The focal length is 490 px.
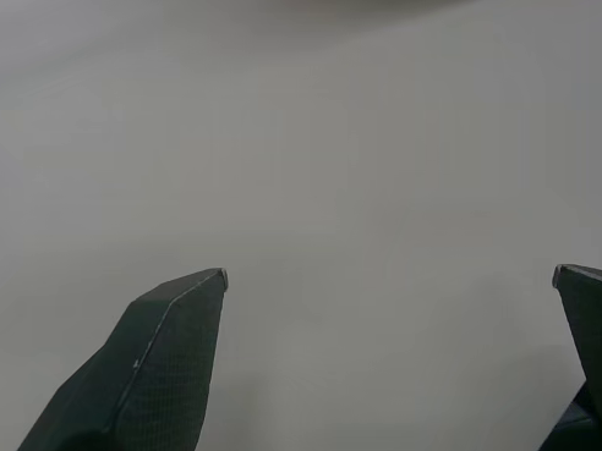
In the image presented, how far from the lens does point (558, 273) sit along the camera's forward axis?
0.10 meters

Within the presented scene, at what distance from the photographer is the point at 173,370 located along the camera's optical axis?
0.235 ft

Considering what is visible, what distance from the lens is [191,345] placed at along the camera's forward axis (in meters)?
0.08

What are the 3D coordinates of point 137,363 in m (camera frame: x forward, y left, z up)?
(0.063, 0.021, -0.018)

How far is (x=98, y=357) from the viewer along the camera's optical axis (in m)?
0.07

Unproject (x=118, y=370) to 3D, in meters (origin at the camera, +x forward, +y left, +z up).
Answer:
(0.063, 0.023, -0.019)

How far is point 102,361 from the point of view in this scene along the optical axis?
65mm

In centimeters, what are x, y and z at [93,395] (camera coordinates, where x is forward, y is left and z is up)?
(6.0, 2.5, -2.1)

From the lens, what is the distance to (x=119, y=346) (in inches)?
2.62

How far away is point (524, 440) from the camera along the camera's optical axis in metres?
0.10

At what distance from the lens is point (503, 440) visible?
0.10m

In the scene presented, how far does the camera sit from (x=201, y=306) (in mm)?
87
